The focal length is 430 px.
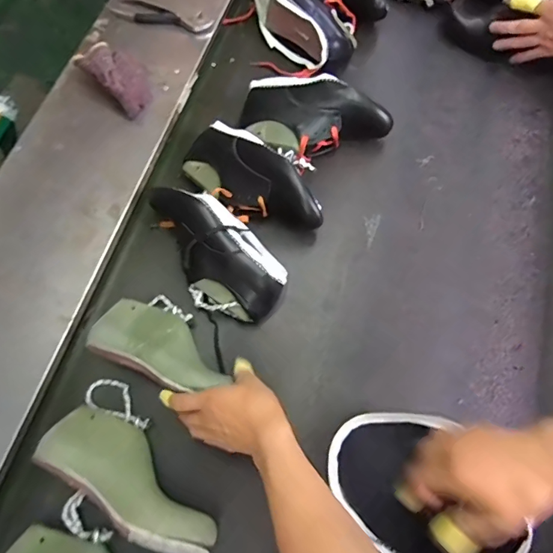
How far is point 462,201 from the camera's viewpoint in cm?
70.1

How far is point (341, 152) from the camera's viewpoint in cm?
72.4

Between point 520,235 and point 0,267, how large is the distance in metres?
0.790

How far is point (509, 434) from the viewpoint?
392 mm

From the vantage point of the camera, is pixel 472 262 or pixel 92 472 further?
pixel 472 262

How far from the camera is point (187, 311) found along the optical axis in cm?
63.2

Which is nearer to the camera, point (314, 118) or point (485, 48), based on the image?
point (314, 118)

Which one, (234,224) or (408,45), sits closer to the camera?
(234,224)

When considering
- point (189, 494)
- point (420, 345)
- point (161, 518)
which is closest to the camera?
point (161, 518)

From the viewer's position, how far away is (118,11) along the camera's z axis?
31.11 inches

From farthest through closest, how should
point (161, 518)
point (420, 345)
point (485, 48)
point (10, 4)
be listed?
1. point (10, 4)
2. point (485, 48)
3. point (420, 345)
4. point (161, 518)

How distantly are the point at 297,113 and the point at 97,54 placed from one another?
34.2cm

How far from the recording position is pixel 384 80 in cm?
78.6

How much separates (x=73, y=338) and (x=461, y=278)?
22.55 inches

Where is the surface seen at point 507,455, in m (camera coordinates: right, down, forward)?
(0.207, 0.161, 0.381)

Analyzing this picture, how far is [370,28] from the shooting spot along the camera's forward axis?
0.810 meters

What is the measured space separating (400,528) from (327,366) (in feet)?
0.697

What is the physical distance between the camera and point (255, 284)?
592 millimetres

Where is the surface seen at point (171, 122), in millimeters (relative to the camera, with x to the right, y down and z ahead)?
(-175, -257, 710)

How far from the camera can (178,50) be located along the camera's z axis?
77.2cm

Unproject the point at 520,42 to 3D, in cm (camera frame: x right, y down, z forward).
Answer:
(41.9, -40.2, 73.0)

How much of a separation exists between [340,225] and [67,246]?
41.2 cm

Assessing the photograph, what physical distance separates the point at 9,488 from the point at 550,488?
59.7cm
